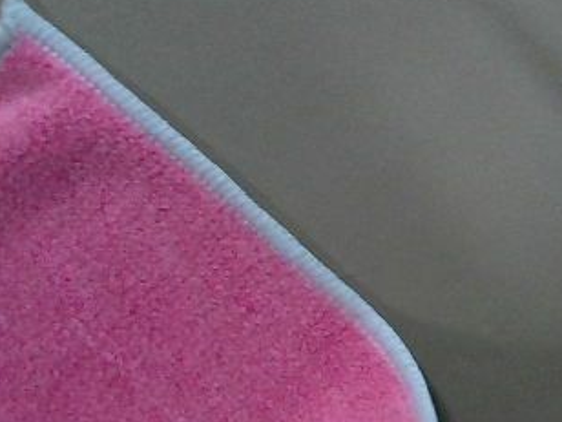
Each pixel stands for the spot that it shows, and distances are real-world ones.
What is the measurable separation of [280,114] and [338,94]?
0.054 feet

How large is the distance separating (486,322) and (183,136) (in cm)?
9.7

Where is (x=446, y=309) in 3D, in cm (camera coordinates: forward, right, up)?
(23.0, 4.5, -2.7)

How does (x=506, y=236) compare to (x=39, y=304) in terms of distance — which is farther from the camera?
(x=39, y=304)

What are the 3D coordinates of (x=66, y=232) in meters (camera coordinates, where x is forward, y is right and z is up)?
(0.239, -0.058, -0.006)

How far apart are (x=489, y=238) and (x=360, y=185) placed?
1.49 inches

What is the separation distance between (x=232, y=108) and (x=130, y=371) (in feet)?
0.261

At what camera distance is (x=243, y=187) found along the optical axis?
9.13 inches

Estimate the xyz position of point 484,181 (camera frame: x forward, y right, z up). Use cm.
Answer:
(22.1, 5.4, 0.8)

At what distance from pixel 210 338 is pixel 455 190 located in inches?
3.10

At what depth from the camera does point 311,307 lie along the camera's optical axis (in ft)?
0.762

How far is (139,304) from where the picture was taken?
23.9 centimetres

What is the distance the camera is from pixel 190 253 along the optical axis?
0.234 m

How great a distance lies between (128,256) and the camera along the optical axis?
0.780 feet

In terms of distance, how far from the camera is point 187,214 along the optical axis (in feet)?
0.763

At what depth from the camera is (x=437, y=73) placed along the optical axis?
21.8cm

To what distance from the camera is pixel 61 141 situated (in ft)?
0.759

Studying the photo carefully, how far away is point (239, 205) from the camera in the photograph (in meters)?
0.230

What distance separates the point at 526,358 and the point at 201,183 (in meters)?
0.101
